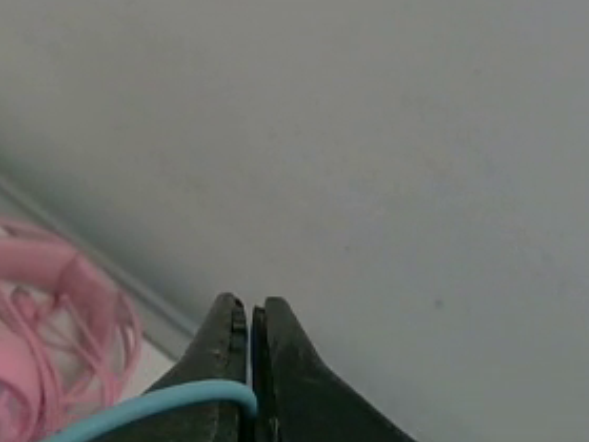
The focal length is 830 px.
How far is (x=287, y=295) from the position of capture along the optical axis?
26.12 inches

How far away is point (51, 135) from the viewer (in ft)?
2.274

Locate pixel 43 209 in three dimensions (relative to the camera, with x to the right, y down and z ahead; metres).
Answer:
(-0.220, -0.010, 0.714)

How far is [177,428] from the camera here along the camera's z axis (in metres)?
0.087

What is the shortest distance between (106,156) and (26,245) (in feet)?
0.382

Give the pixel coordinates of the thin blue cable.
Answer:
(154, 407)

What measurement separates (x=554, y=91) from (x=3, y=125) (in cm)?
46.1

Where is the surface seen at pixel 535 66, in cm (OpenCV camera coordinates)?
(14.5, -9.4, 50.2)

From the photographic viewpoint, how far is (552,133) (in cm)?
51.7

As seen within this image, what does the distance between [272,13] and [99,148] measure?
0.674ft

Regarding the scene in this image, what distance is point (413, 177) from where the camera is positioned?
57.1cm

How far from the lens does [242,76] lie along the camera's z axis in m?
0.590

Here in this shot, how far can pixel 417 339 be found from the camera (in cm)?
63.0

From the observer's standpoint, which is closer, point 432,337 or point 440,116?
point 440,116

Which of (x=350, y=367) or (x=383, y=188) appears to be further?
(x=350, y=367)

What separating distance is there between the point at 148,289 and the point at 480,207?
297mm

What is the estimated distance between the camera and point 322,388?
9.9 centimetres
